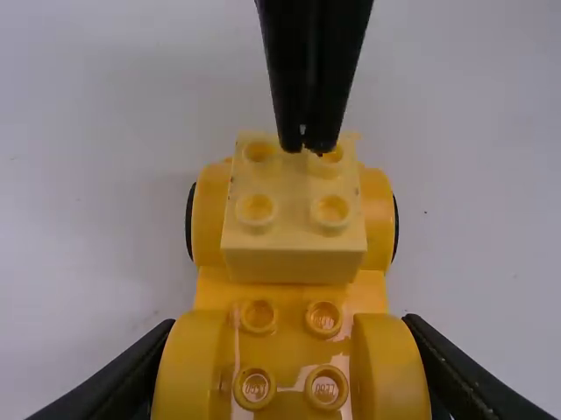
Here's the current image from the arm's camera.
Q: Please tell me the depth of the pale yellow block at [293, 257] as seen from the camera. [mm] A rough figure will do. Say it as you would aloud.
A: Eighty-two millimetres
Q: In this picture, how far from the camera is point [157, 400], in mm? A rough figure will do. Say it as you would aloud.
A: Sixty-seven millimetres
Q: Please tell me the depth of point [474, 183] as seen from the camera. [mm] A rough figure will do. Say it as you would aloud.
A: One hundred forty-three millimetres
